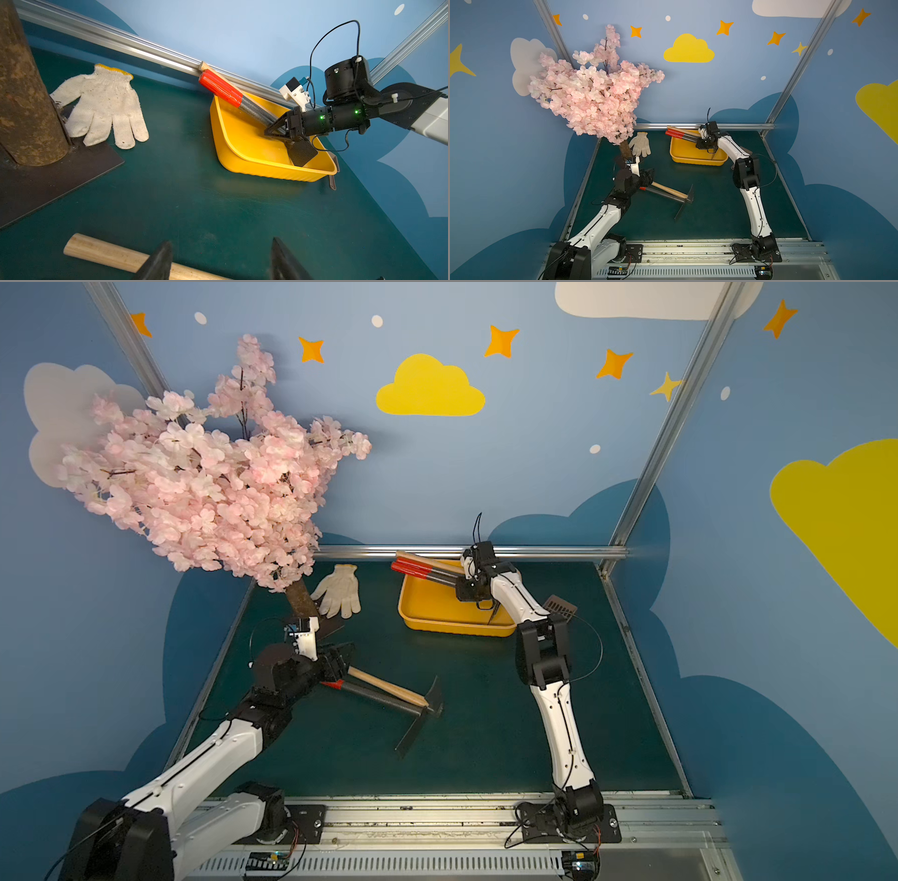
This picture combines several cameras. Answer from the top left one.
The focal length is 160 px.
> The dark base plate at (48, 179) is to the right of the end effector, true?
Nope
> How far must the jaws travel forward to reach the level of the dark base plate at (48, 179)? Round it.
4 inches or so.
